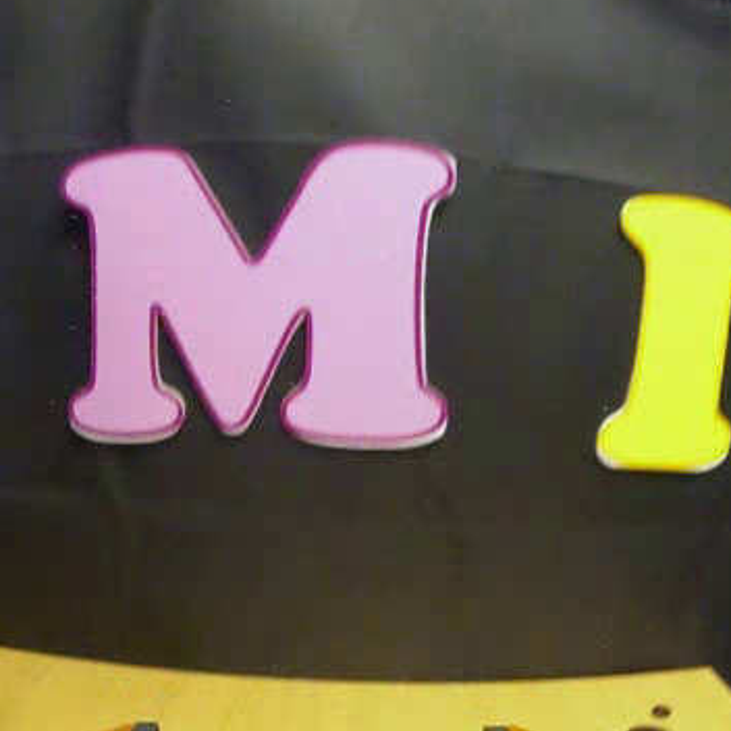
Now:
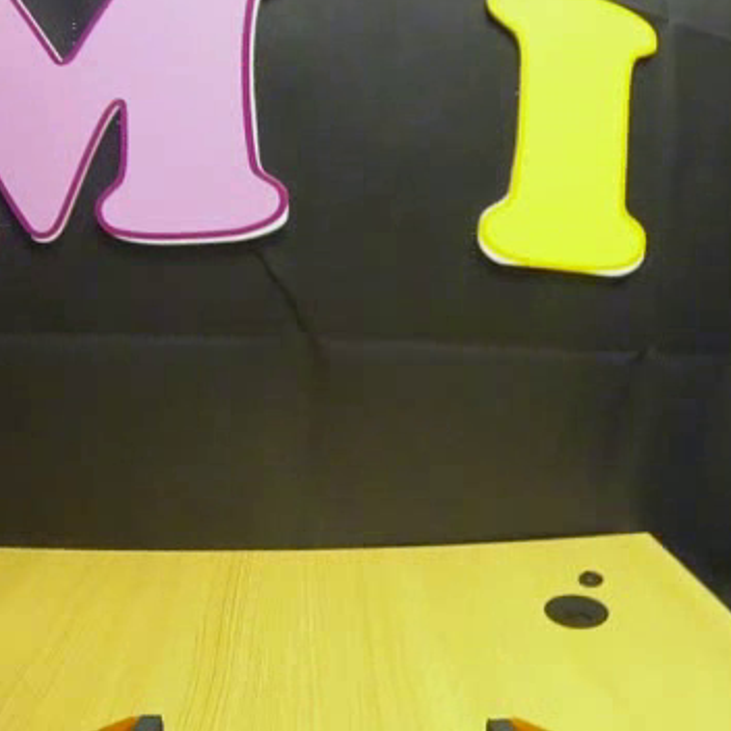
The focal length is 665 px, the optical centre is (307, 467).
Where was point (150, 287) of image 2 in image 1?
[321, 475]
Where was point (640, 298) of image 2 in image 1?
[724, 479]
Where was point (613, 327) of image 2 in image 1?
[699, 506]
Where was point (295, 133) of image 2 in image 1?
[453, 344]
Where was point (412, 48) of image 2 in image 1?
[557, 267]
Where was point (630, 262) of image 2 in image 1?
[717, 457]
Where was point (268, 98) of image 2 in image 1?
[436, 317]
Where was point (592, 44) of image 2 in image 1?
[706, 256]
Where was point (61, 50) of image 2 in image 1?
[250, 250]
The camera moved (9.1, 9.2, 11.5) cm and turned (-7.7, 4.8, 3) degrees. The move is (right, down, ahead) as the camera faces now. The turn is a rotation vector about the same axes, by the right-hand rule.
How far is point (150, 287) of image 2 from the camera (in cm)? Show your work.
In image 1: (321, 475)
Lens distortion: too large to triangulate
Estimated depth ~ 52.7 cm
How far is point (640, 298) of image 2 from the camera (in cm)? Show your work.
In image 1: (724, 479)
Lens distortion: too large to triangulate
Estimated depth ~ 57.6 cm
